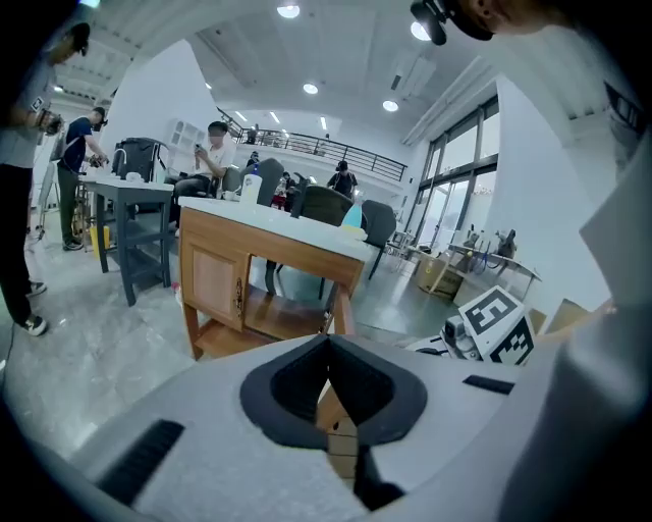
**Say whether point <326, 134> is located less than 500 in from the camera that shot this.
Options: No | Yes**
Yes

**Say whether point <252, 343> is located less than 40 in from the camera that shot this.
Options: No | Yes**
Yes

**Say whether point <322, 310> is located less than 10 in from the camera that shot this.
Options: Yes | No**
No

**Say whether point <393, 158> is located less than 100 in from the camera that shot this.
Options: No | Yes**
No

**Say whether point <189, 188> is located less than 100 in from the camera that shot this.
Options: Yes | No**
Yes

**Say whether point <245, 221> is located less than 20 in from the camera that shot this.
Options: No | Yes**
Yes

